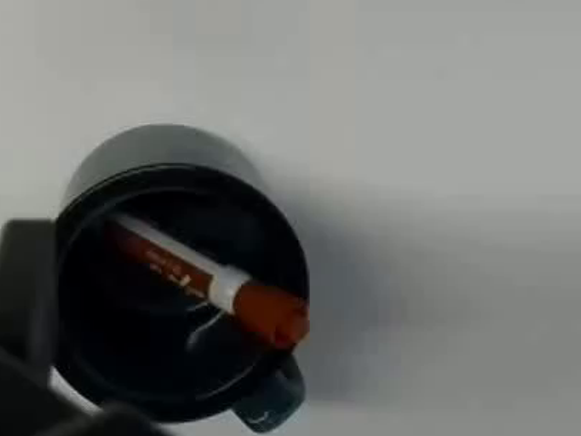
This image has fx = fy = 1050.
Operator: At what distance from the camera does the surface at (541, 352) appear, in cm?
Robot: 51.9 cm
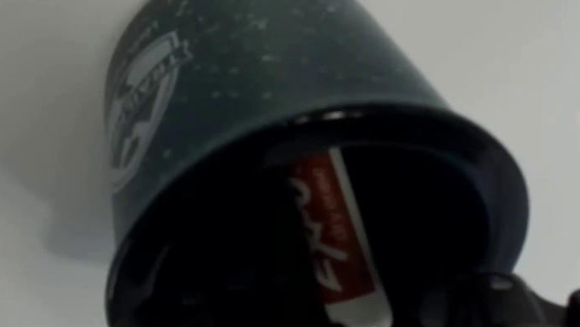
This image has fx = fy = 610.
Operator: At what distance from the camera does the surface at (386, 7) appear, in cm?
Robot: 20.6 cm
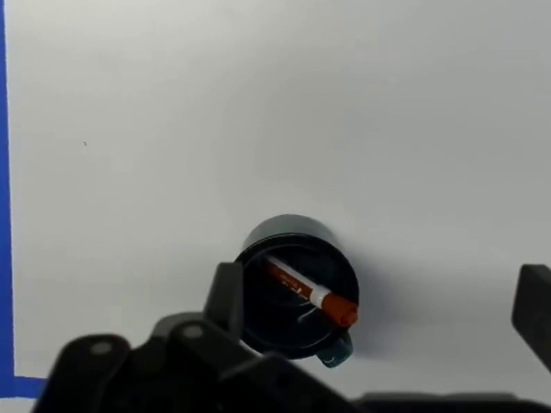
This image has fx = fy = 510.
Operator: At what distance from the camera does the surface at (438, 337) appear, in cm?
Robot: 48.5 cm
